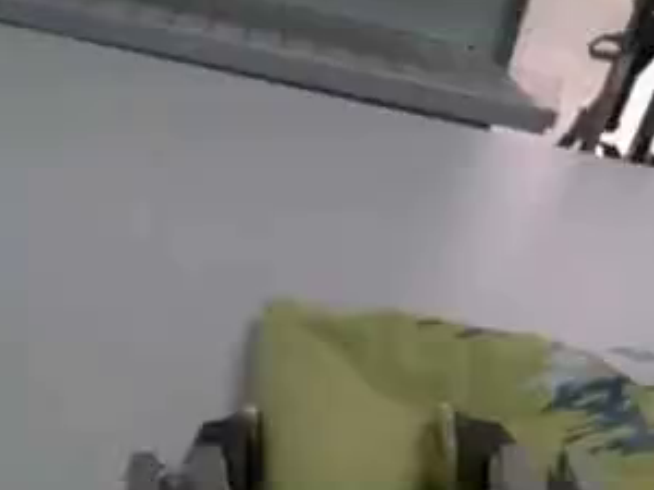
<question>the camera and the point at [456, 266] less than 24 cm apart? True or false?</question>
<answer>false</answer>
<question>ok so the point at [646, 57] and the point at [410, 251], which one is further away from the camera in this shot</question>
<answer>the point at [646, 57]</answer>
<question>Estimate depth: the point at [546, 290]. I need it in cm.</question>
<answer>38.4 cm</answer>
